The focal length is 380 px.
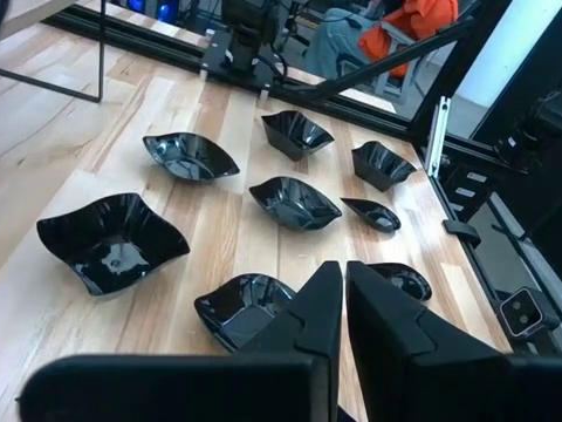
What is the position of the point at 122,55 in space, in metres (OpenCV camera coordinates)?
(-0.254, -0.250, 0.630)

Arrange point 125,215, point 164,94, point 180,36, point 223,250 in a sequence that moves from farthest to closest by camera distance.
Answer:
point 180,36
point 164,94
point 223,250
point 125,215

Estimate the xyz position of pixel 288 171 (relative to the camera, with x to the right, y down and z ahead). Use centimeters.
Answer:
(1.2, -5.4, 53.2)

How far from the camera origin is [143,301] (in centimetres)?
31.7

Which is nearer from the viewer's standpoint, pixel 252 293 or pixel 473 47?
pixel 252 293

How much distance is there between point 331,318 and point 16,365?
272 millimetres

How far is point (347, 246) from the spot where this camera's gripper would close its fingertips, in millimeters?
347

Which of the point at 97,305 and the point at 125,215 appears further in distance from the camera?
the point at 125,215

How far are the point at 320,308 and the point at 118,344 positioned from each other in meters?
0.259

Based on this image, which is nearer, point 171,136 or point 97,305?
point 97,305

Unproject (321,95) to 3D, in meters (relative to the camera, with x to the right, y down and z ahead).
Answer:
(0.075, -0.211, 0.693)

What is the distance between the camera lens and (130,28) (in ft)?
2.226

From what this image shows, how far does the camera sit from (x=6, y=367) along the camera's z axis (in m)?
0.255

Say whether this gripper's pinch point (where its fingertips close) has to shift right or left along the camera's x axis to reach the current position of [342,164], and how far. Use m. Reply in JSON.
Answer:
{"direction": "right", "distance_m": 0.079}

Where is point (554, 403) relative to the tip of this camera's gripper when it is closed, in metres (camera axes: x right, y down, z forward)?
(0.008, -0.002, -0.074)

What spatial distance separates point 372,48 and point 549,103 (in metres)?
1.425

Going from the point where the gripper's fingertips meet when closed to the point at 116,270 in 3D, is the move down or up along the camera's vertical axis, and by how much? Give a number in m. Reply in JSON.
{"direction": "down", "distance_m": 0.029}

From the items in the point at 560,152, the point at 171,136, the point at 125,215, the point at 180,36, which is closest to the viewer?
the point at 125,215

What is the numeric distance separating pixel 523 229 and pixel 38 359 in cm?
270.0

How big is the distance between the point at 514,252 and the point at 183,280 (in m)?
2.407

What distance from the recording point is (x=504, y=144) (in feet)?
2.566

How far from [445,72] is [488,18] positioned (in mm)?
103

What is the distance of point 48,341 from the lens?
0.896 ft

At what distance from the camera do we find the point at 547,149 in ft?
2.395

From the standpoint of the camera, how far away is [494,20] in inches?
23.27

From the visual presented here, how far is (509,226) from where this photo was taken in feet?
7.801

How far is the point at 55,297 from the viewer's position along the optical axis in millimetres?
298
